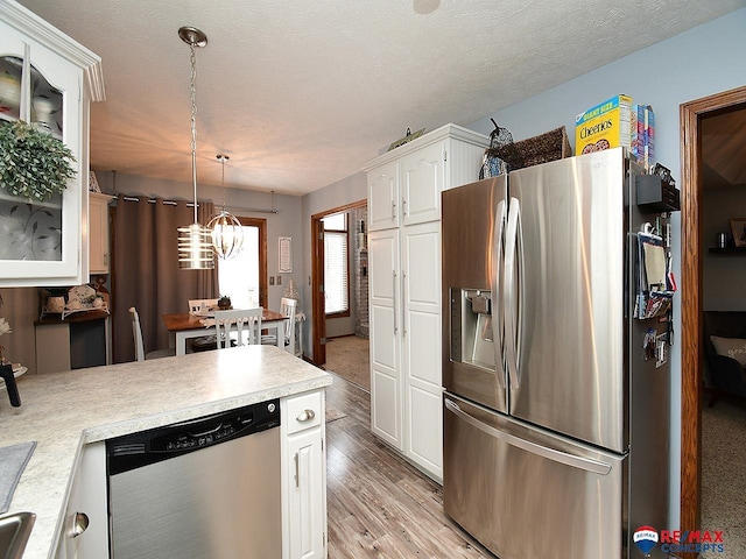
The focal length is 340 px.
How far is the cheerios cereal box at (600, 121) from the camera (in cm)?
151.4
